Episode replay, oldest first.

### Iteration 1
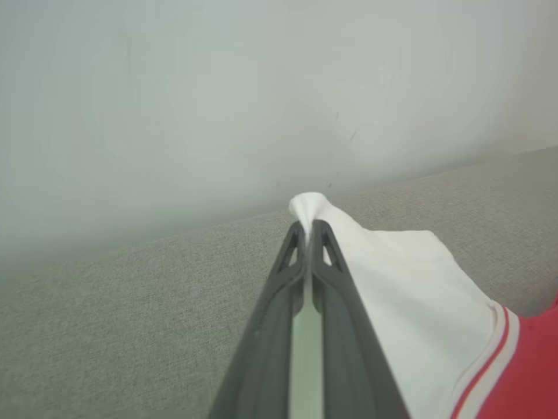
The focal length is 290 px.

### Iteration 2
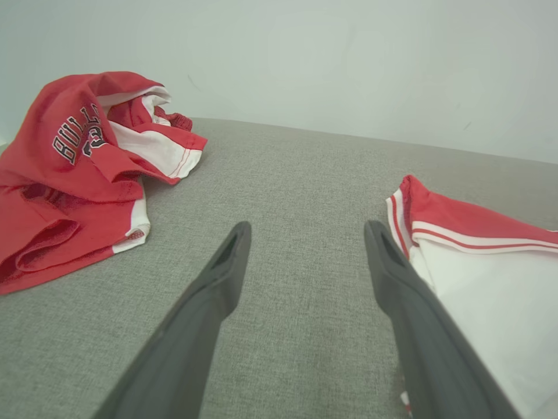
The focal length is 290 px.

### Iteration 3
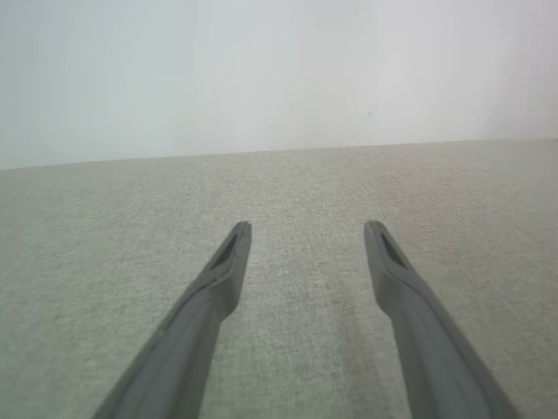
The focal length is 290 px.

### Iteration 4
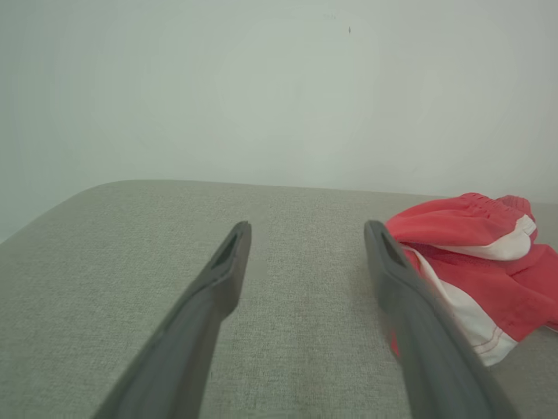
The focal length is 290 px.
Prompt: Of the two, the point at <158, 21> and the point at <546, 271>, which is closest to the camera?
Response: Looks like the point at <546, 271>.

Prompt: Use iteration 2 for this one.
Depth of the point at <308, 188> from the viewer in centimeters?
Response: Close to 28.5 cm.

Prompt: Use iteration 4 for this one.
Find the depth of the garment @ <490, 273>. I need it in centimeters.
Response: 18.9 cm.

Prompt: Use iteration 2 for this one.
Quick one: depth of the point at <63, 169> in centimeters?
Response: About 25.8 cm.

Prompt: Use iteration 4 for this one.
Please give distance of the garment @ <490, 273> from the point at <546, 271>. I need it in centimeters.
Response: Roughly 8.9 cm in a straight line.

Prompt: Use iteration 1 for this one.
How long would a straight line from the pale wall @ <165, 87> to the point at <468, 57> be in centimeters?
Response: It's about 43.8 cm.

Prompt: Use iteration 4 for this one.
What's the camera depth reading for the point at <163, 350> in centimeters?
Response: Around 6.1 cm.

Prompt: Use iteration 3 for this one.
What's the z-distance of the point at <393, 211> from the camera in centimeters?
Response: About 18.7 cm from the camera.

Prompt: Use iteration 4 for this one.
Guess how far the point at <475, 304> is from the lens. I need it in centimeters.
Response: 17.6 cm, roughly.

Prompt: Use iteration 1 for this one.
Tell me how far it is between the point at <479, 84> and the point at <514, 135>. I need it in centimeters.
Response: The distance is about 21.1 cm.

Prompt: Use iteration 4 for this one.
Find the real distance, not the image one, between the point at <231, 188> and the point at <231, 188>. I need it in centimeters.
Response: Roughly 0.1 cm.

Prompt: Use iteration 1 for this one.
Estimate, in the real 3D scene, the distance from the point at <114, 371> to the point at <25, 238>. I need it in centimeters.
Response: ~26.6 cm

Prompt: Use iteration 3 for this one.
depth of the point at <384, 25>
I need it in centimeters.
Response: Its depth is about 40.5 cm.

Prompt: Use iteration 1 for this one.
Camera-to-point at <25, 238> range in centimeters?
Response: I'd estimate 34.7 cm.

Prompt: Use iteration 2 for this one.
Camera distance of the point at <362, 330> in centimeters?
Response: I'd say 17.0 cm.

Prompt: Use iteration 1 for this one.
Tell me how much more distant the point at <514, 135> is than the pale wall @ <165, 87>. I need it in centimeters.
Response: 25.4 cm more distance.

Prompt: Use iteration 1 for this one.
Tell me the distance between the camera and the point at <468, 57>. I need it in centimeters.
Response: Its depth is about 40.8 cm.

